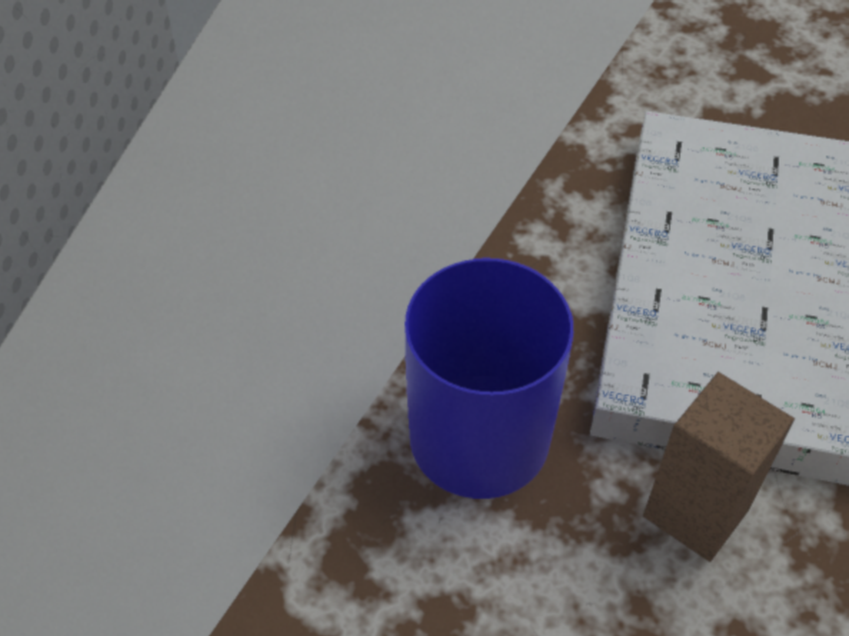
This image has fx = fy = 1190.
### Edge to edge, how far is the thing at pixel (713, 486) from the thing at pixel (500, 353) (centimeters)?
5.3 cm

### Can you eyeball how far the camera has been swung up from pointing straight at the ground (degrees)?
36 degrees

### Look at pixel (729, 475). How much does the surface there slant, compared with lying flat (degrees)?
90 degrees

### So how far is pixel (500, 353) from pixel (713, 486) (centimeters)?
13.5 cm

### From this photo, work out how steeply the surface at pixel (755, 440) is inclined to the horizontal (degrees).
0 degrees

